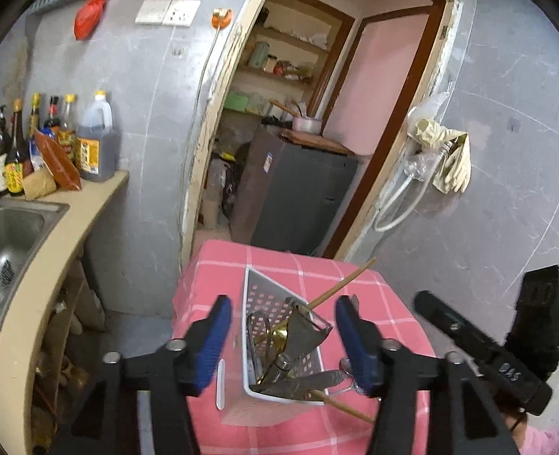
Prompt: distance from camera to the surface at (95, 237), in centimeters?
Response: around 66.5 cm

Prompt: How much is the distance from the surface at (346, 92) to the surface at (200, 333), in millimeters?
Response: around 1833 mm

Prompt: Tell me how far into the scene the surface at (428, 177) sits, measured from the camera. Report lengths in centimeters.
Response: around 70.2 cm

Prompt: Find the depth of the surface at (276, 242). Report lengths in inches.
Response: around 54.3 in

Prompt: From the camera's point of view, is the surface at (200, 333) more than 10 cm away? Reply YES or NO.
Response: NO

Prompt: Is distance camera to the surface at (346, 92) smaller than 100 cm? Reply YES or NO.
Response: NO

